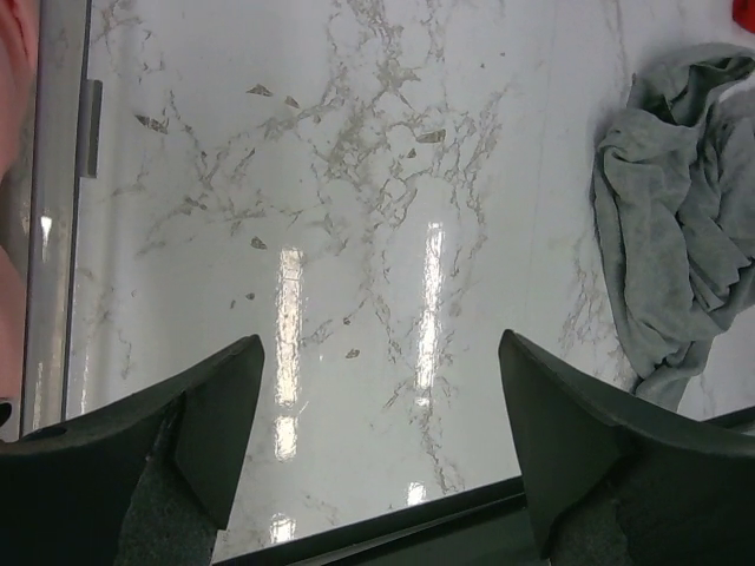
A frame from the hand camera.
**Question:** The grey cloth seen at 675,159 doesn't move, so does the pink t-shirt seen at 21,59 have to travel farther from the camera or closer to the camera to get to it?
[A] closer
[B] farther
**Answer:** B

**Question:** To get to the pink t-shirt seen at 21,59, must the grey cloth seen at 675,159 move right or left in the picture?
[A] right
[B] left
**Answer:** B

